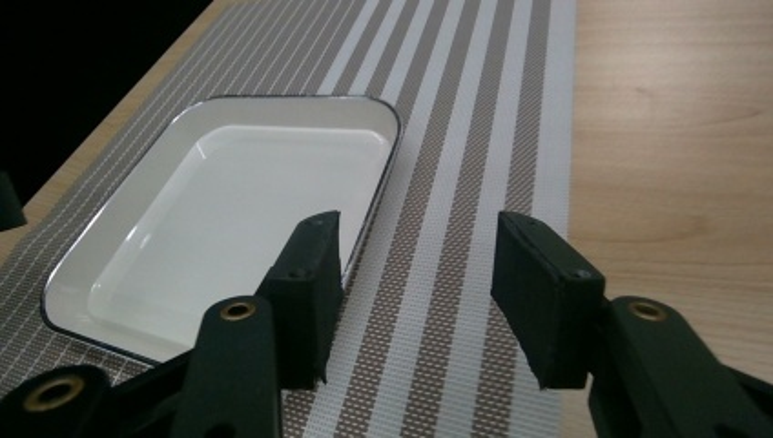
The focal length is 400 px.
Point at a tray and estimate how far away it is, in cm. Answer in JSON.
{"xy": [237, 199], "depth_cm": 21.6}
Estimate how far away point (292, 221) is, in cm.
19.7
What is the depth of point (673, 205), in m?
0.15
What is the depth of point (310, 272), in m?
0.07
